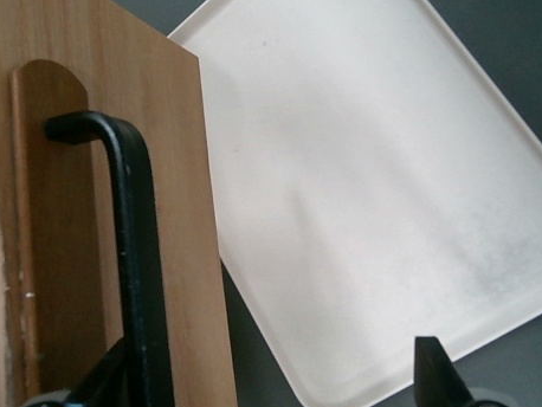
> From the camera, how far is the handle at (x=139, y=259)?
The handle at (x=139, y=259) has a depth from the camera of 136 mm.
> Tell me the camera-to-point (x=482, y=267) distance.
Point (x=482, y=267) lies at roughly 335 mm from the camera.
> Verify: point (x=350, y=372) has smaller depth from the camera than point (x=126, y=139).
Nope
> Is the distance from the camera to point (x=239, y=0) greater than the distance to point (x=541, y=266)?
Yep
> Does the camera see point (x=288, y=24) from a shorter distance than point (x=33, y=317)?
Nope
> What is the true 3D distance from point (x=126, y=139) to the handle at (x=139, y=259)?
Straight-line distance, point (x=126, y=139) to the handle at (x=139, y=259): 38 mm.
